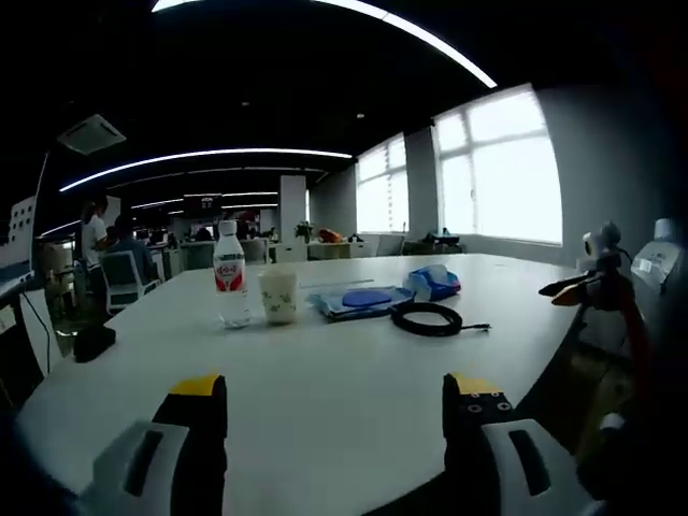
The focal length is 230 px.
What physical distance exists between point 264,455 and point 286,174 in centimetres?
628.6

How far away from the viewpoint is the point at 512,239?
73.09 inches

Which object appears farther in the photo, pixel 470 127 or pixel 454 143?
pixel 454 143

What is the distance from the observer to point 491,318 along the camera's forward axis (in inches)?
14.25

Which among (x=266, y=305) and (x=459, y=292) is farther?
(x=459, y=292)

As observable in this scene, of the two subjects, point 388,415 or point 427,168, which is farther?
point 427,168

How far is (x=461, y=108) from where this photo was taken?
214.5 cm

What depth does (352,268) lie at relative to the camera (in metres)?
1.004

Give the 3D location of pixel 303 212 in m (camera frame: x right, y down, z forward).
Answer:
(-0.993, -1.576, 5.806)

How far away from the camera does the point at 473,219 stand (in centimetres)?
237.5

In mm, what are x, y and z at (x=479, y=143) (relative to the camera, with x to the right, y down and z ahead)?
(1685, -1563, 2055)

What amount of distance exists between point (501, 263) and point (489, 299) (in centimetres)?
83.9

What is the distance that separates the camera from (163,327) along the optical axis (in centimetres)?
32.6

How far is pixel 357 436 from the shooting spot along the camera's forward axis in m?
0.146

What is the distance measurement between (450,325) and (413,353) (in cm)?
10.0

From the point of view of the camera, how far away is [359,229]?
503.0 centimetres

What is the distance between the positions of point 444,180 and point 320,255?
2.217 meters

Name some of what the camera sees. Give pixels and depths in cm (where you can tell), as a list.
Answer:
- flat blue packet [361,300]: 45.9 cm
- coiled black cable [427,316]
- blue tissue pack [433,283]: 51.2 cm
- white counter [323,377]: 23.2 cm
